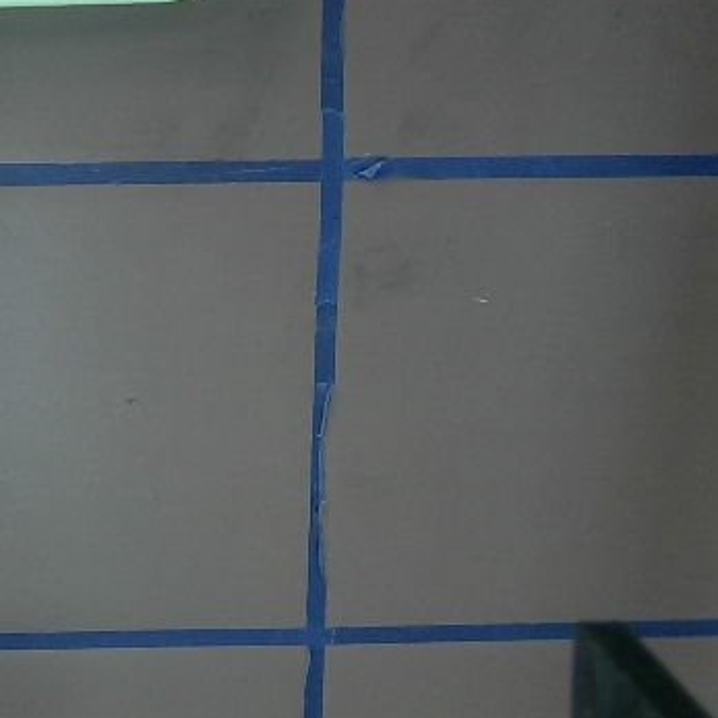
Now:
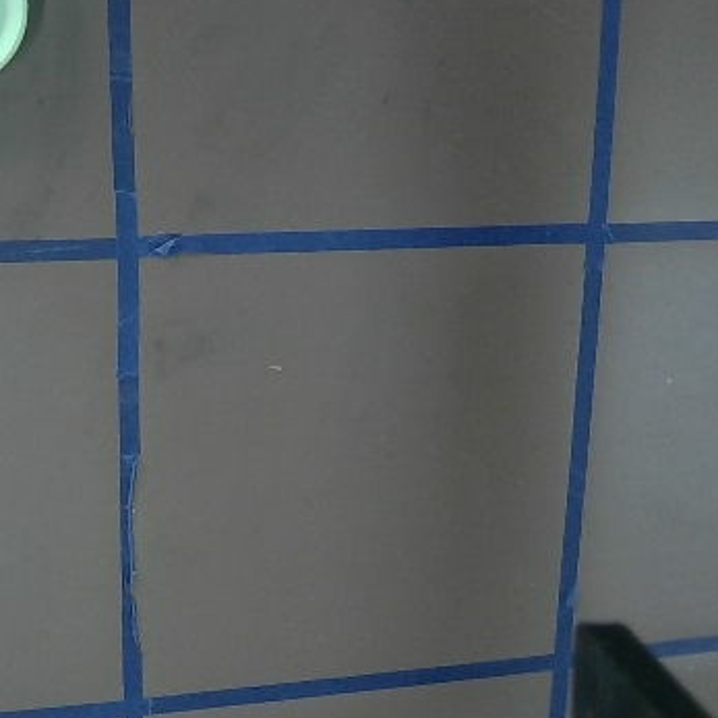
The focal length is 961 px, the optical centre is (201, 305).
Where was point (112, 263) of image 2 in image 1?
[316, 186]
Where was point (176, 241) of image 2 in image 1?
[383, 164]
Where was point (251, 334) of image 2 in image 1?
[457, 263]
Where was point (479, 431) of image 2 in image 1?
[698, 376]
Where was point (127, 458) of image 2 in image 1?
[321, 386]
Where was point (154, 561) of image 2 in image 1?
[343, 492]
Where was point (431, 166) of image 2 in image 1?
[665, 87]
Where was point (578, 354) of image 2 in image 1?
out of view
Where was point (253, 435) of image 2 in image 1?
[453, 369]
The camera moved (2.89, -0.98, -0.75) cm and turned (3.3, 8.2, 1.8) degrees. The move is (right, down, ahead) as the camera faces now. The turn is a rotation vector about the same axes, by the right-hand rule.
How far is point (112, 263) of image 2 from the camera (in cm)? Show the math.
In image 1: (316, 186)
Lens distortion: small
Without the rotation = (316, 186) rotated by (-3.3, -8.2, -1.8) degrees = (175, 241)
Disparity in x = 175 - 112 = 63 px
Pixels from centre = 175 - 201 = -26 px
Depth = (focal length × move right - pixels from centre × move ahead) / disparity = (961 × 2.89 - (-26) × (-0.75)) / 63 = (2777.29 - 19.5) / 63 = 2757.79 / 63 = 43.8 cm
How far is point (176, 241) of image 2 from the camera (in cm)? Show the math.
In image 1: (383, 164)
Lens distortion: small
Without the rotation = (383, 164) rotated by (-3.3, -8.2, -1.8) degrees = (239, 219)
Disparity in x = 239 - 176 = 63 px
Pixels from centre = 239 - 201 = 38 px
Depth = (focal length × move right - pixels from centre × move ahead) / disparity = (961 × 2.89 - 38 × (-0.75)) / 63 = (2777.29 - (-28.5)) / 63 = 2805.79 / 63 = 44.5 cm
